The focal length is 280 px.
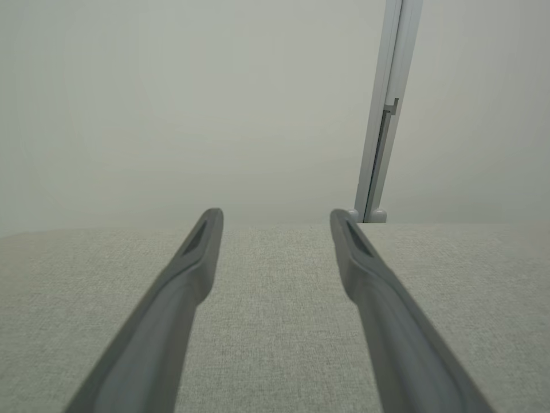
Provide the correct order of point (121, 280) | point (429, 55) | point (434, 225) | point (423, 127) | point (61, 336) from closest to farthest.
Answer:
1. point (61, 336)
2. point (121, 280)
3. point (434, 225)
4. point (429, 55)
5. point (423, 127)

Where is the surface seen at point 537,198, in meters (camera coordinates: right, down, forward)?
(0.696, -0.020, 0.695)

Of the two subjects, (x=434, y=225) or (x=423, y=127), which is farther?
(x=423, y=127)

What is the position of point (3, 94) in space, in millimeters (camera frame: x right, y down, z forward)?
(-577, -236, 580)

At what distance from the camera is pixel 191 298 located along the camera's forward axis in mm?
76

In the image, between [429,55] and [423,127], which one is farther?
[423,127]

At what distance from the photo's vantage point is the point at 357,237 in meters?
0.09

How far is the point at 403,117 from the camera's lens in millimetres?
599

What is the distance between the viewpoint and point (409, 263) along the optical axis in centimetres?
30.2

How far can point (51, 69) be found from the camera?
556 mm

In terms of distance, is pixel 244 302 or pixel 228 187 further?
pixel 228 187

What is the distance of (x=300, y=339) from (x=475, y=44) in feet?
2.16

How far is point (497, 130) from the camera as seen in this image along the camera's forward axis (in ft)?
2.01

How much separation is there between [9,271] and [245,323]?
0.28 m

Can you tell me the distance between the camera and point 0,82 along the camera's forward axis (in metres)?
0.57

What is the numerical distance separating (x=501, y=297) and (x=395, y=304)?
0.27 metres

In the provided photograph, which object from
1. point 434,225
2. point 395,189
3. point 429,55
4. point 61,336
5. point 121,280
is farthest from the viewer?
point 395,189

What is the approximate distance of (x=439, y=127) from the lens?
610 millimetres

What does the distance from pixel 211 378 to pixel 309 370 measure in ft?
0.22

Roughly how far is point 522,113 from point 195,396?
0.81m

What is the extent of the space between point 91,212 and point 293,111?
0.55 metres

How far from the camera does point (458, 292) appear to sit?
25.9 cm

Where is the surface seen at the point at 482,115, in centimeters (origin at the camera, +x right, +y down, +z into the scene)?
(46.7, -20.6, 59.6)
